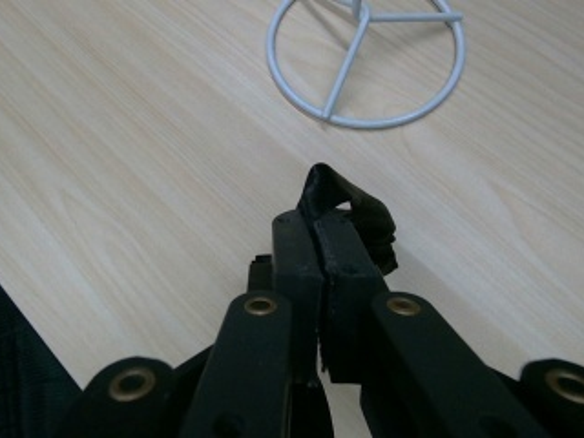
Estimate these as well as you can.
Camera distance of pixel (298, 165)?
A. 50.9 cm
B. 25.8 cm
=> B
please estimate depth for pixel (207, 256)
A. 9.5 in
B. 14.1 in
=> A
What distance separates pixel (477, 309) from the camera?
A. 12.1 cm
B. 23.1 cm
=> B
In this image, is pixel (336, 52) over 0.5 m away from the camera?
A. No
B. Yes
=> A
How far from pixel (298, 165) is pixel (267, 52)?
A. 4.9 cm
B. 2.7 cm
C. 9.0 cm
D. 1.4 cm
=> C
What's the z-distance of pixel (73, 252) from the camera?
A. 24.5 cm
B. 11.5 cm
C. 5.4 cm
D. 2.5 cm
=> A
